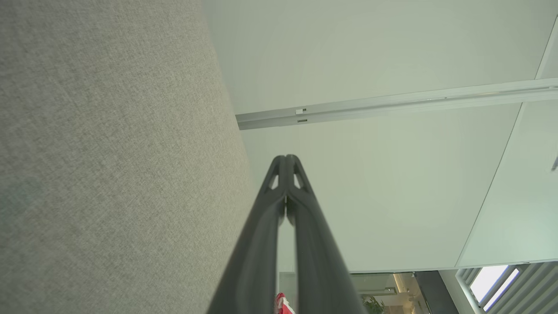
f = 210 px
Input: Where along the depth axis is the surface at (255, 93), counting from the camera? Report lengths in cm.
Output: about 70.0 centimetres
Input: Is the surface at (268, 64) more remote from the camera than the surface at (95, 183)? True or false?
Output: true
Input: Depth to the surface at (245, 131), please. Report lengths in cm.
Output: about 77.4 centimetres
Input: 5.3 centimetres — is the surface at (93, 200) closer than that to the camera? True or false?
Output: false
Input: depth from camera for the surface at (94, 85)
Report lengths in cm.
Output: about 13.8 centimetres
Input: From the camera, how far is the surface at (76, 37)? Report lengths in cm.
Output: about 12.7 centimetres
